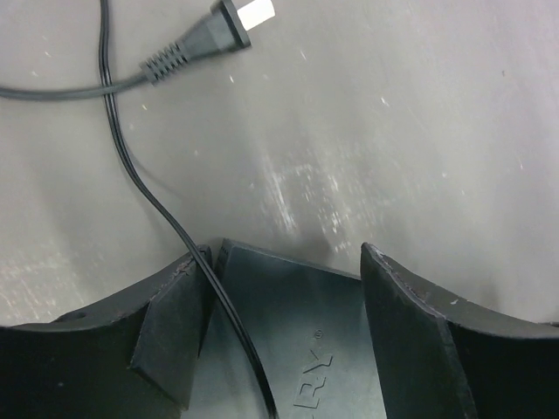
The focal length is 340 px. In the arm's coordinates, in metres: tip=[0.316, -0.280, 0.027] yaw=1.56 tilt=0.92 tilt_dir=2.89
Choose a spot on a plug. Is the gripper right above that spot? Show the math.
Plug: at (220, 32)
Spot straight below the gripper: (286, 253)
Error right in the image ≈ -0.030 m
Error up in the image ≈ 0.086 m
Image right, in the arm's axes = (cos(yaw), sin(yaw)) = (cos(1.56), sin(1.56)) = (0.011, 1.000)
Image up, in the arm's axes = (-sin(yaw), cos(yaw)) = (-1.000, 0.011)
Move = error right × image right + error up × image up = -0.030 × (0.011, 1.000) + 0.086 × (-1.000, 0.011) = (-0.086, -0.029) m
New position = tip + move = (0.316, -0.280) + (-0.086, -0.029) = (0.230, -0.309) m
Distance to move = √((-0.086)² + (-0.029)²) = 0.091 m
Lined up (within 0.02 m)? 0.091 ≥ 0.02, so no
